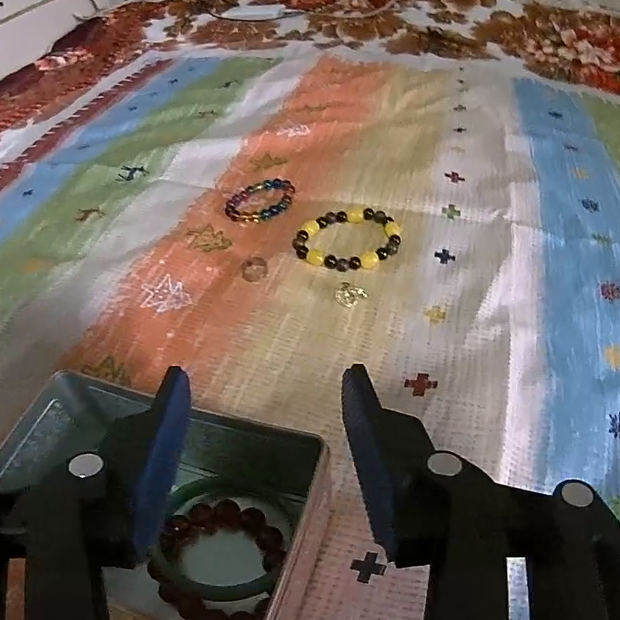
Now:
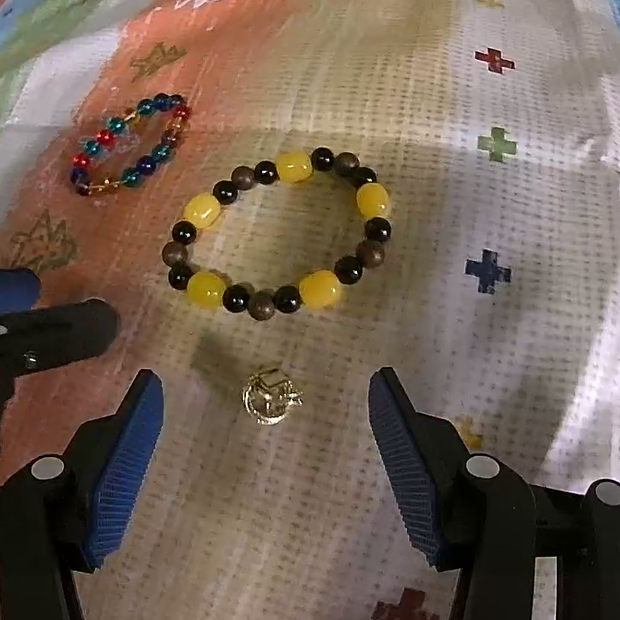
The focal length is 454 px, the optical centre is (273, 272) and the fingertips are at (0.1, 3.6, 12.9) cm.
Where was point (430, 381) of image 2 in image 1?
[420, 291]
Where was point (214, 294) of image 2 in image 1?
[319, 258]
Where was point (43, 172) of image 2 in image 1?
[203, 207]
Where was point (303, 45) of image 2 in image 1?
[355, 165]
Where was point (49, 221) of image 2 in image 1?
[212, 229]
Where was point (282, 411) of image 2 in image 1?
[354, 301]
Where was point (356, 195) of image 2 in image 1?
[385, 227]
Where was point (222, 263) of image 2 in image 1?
[321, 248]
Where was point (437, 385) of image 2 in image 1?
[423, 293]
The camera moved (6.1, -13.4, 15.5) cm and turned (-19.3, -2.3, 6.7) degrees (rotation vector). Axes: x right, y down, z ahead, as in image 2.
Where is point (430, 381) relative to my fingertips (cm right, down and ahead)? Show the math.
Same point in image 1: (420, 291)
Lens distortion: small
Corrected for the turn = (420, 291) rotated by (19.3, 2.3, -6.7) degrees = (441, 113)
Parallax in y = 113 − 381 = -268 px
Pixels from centre = 113 − 272 = -159 px
Depth = (focal length × move down − pixels from centre × move ahead) / parallax = (454 × (-13.4) − (-159) × 15.5) / (-268) = (-6083.6 − (-2464.5)) / (-268) = -3619.1 / (-268) = 13.5 cm
Right of the camera ≈ 5.0 cm
Down from the camera ≈ 3.4 cm
From the fingertips = (right, down, depth) − fingertips = (5.0, 3.4, 13.5) − (0.1, 3.6, 12.9) = (4.9, -0.2, 0.6) cm
Between the fingers? maybe
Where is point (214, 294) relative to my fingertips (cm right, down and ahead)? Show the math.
Same point in image 1: (319, 258)
Lens distortion: small
Corrected for the turn = (319, 258) rotated by (19.3, 2.3, -6.7) degrees = (330, 90)
Parallax in y = 90 − 294 = -204 px
Pixels from centre = 90 − 272 = -182 px
Depth = (focal length × move down − pixels from centre × move ahead) / parallax = (454 × (-13.4) − (-182) × 15.5) / (-204) = (-6083.6 − (-2821)) / (-204) = -3262.6 / (-204) = 16.0 cm
Right of the camera = (x − centre x) × depth / focal length = (214 − 273) × 16.0 / 454 = -2.1 cm
Down from the camera = (y − centre y) × depth / focal length = (294 − 272) × 16.0 / 454 = 0.8 cm
From the fingertips = (right, down, depth) − fingertips = (-2.1, 0.8, 16.0) − (0.1, 3.6, 12.9) = (-2.2, -2.8, 3.1) cm
Between the fingers? no
